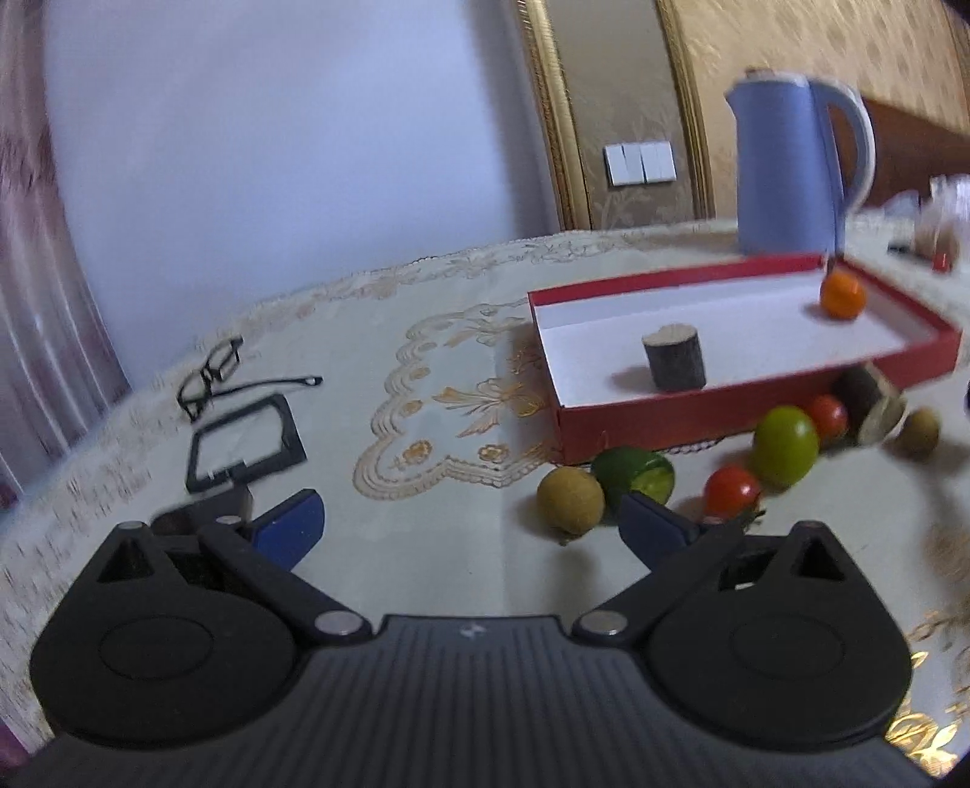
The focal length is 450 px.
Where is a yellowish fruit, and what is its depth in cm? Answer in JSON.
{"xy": [570, 499], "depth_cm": 17.3}
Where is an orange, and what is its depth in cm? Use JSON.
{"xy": [843, 294], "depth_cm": 26.8}
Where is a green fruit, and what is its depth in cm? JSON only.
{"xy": [786, 439], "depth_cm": 16.1}
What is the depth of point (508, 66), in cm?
83.8
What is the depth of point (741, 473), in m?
0.157
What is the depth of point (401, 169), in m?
0.915
